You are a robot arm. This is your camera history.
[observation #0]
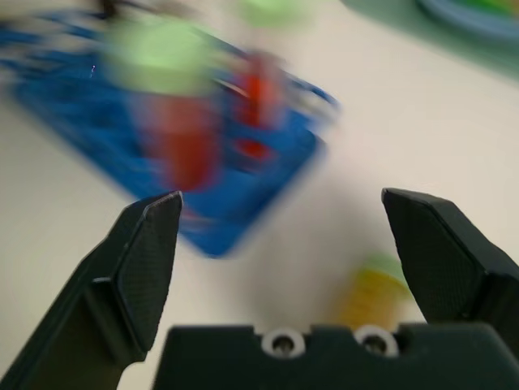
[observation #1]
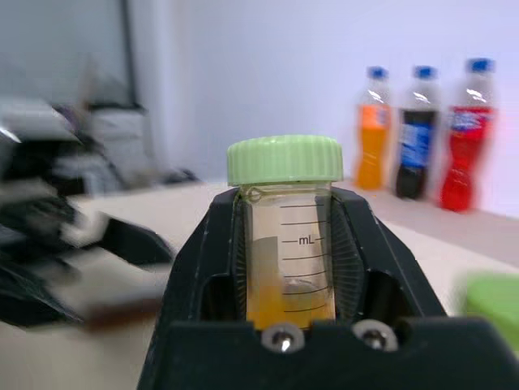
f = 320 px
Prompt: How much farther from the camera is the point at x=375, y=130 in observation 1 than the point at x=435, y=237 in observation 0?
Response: 58.6 cm

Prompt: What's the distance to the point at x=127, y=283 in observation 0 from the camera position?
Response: approximately 6.4 cm

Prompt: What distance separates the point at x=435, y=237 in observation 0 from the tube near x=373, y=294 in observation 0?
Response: approximately 10.2 cm

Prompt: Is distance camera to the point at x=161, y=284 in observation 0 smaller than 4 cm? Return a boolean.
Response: false

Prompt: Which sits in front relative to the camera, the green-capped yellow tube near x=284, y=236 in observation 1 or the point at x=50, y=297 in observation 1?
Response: the green-capped yellow tube near x=284, y=236 in observation 1

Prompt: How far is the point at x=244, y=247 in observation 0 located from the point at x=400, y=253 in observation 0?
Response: approximately 11.5 cm

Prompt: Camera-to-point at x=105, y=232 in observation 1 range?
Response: approximately 23.9 cm

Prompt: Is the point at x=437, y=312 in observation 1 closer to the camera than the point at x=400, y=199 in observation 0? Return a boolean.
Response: true

